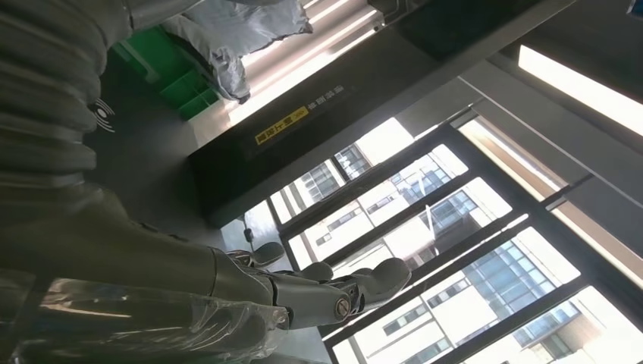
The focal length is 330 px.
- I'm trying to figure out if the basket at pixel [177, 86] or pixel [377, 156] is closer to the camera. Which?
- The basket at pixel [177, 86].
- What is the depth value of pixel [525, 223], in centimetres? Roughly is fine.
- 271 centimetres.
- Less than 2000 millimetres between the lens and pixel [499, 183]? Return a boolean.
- False
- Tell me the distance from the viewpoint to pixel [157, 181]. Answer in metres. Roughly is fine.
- 0.41 metres.
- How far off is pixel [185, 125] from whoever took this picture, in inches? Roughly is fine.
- 26 inches.
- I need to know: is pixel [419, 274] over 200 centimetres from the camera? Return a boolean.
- True
